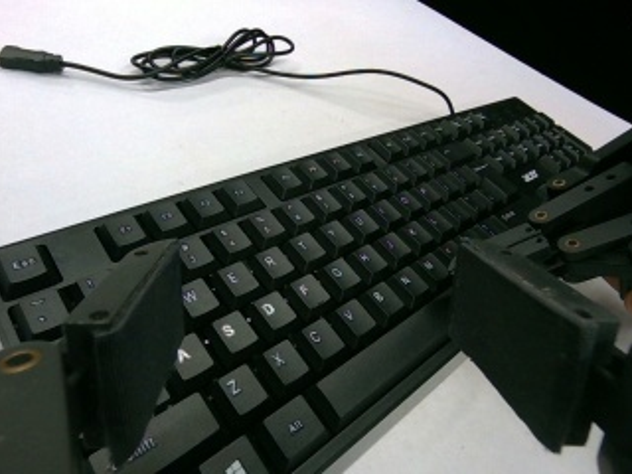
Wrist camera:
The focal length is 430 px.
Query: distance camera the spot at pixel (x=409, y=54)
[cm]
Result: Looks like 45.6 cm.
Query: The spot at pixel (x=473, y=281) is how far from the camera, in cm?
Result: It's roughly 9.1 cm from the lens.
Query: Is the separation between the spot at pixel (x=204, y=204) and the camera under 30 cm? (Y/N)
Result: Y
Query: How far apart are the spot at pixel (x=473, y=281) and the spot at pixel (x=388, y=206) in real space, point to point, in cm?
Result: Around 14.3 cm, point to point.
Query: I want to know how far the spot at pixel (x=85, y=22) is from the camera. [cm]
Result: Approximately 31.4 cm.
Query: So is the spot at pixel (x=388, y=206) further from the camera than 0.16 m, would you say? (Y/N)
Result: Y
